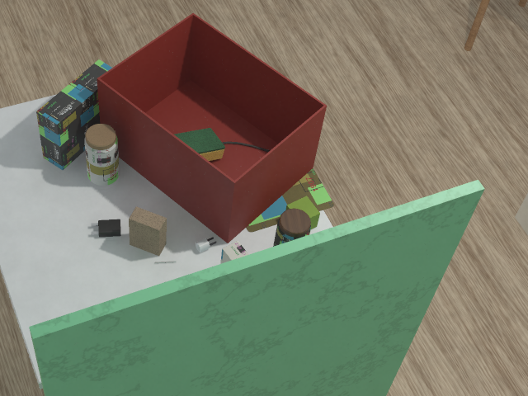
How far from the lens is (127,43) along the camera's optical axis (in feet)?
11.147

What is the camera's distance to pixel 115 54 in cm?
335.7

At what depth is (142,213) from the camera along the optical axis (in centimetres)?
194.2

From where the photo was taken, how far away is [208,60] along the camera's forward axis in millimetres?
2207

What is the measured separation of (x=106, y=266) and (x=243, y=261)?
69.0cm

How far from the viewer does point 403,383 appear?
2.687m

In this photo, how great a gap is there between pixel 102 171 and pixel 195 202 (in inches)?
8.70

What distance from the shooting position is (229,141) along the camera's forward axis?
220.5 cm

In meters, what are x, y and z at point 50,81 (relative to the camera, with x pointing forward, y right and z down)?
(3.252, -0.750, -0.410)

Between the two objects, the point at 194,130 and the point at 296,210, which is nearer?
the point at 296,210

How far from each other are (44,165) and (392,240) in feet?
3.141

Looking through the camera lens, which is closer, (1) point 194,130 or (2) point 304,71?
(1) point 194,130

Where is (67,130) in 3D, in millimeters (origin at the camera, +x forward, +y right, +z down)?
(2034, -433, -148)

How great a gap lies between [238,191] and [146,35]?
168.6 cm

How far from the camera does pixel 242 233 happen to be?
80.93 inches

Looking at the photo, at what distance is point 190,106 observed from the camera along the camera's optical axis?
88.97 inches

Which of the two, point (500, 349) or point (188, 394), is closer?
point (188, 394)
